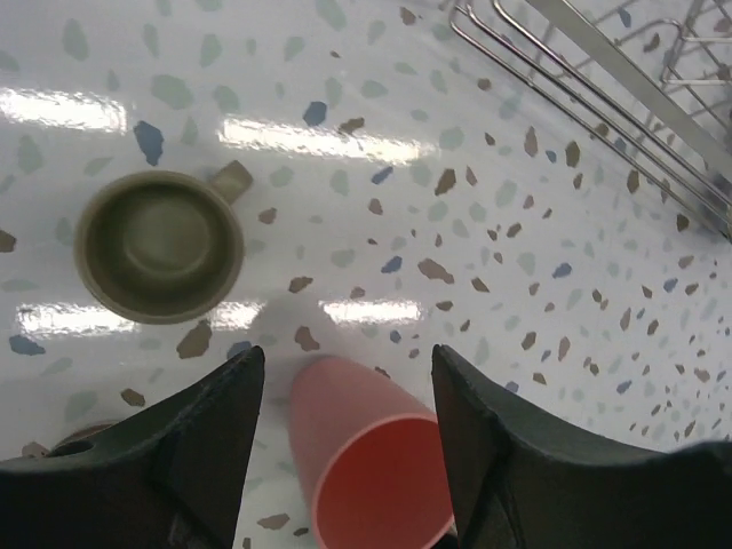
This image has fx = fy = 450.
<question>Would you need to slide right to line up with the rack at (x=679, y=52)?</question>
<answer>yes</answer>
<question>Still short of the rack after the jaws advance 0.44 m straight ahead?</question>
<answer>no</answer>
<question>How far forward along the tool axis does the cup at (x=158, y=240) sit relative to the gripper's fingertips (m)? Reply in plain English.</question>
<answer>The approach-axis offset between the TCP and the cup at (x=158, y=240) is 0.087 m.</answer>
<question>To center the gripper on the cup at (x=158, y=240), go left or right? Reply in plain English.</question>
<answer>From the hand's current position, the cup at (x=158, y=240) is to the left.</answer>
